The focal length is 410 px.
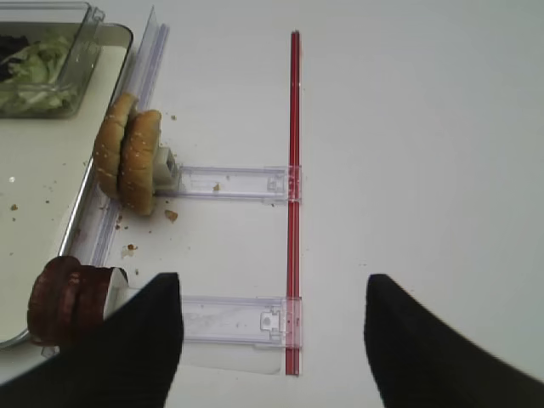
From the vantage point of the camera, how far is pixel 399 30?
0.525 m

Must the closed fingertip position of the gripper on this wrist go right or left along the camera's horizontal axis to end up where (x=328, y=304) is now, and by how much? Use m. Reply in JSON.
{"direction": "right", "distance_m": 0.044}

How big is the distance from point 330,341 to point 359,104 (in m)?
0.253

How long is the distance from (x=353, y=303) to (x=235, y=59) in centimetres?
31.1

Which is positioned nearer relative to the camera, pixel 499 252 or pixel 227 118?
pixel 499 252

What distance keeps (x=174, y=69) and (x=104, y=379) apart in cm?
45.1

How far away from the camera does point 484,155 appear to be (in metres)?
0.417

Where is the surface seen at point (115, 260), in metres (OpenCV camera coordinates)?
(-0.134, 0.058, 0.351)

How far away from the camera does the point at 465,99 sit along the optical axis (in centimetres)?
45.9

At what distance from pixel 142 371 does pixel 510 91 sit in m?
0.500

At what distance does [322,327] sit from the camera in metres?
0.323

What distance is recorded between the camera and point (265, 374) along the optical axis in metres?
0.305

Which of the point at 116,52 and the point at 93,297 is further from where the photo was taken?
the point at 116,52

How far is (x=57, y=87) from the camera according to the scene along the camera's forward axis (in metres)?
0.398

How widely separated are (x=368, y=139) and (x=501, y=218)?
141 millimetres

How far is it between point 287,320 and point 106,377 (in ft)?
0.871

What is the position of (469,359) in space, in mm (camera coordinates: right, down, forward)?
(35, 30, 76)

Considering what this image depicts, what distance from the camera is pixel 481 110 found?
1.479ft

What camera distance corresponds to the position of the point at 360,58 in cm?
49.5

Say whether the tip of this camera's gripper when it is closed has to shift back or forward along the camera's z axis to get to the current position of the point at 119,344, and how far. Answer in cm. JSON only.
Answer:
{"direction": "back", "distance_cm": 3.9}

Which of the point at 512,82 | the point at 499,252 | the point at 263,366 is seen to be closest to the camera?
the point at 263,366

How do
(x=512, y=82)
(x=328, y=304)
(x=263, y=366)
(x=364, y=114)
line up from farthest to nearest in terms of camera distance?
(x=512, y=82)
(x=364, y=114)
(x=328, y=304)
(x=263, y=366)

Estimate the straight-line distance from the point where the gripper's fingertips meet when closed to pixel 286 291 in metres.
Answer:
0.224

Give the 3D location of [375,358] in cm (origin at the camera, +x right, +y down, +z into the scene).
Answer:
(2.6, 4.4, 10.9)

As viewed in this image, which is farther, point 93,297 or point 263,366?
point 263,366

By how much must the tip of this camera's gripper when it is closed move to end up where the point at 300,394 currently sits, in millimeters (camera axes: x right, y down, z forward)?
(19, 113, 179)

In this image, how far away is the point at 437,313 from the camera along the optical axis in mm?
331
